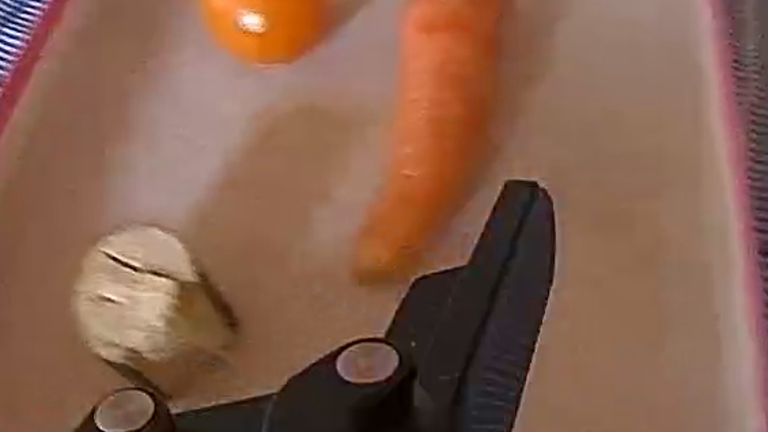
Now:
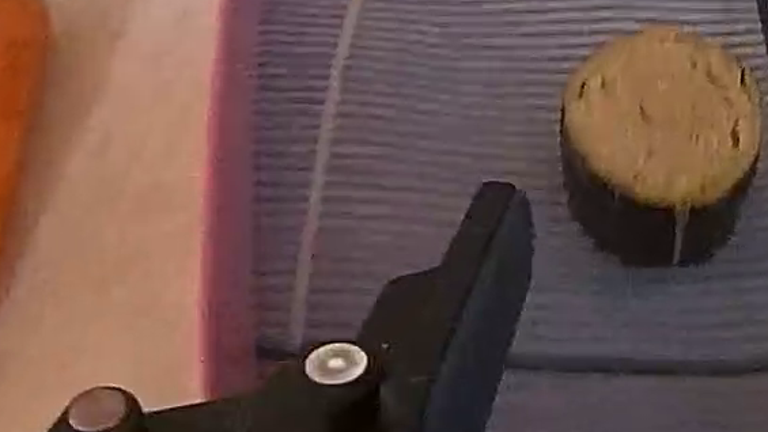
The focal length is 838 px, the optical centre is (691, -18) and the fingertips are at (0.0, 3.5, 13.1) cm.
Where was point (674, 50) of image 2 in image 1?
out of view
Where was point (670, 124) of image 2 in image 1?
out of view
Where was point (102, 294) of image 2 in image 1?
[586, 208]
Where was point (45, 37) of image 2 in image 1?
[509, 7]
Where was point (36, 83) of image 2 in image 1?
[501, 41]
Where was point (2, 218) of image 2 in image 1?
[486, 138]
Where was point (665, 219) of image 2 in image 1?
out of view
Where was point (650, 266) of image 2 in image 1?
out of view
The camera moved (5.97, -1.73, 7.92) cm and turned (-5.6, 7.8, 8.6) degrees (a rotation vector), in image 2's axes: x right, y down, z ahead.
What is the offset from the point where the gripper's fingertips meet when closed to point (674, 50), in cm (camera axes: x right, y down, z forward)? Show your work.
Same point in image 1: out of view, so can't triangulate
Depth by eye ≈ 14.7 cm
Right of the camera = (x − centre x) × depth / focal length = (674 − 691) × 14.7 / 838 = -0.3 cm
Down from the camera = (y − centre y) × depth / focal length = (50 − (-18)) × 14.7 / 838 = 1.2 cm
From the fingertips = (right, down, depth) − fingertips = (-0.3, 1.2, 14.7) − (0.0, 3.5, 13.1) = (-0.3, -2.3, 1.6) cm
If I closed now, would that point be between the fingertips? no
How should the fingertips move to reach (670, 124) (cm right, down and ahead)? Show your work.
Same point in image 1: out of view, so can't triangulate
Depth by eye ≈ 13.7 cm
Right of the camera = (x − centre x) × depth / focal length = (670 − 691) × 13.7 / 838 = -0.3 cm
Down from the camera = (y − centre y) × depth / focal length = (124 − (-18)) × 13.7 / 838 = 2.3 cm
From the fingertips = (right, down, depth) − fingertips = (-0.3, 2.3, 13.7) − (0.0, 3.5, 13.1) = (-0.3, -1.2, 0.6) cm
If I closed now, would that point be between the fingertips? maybe
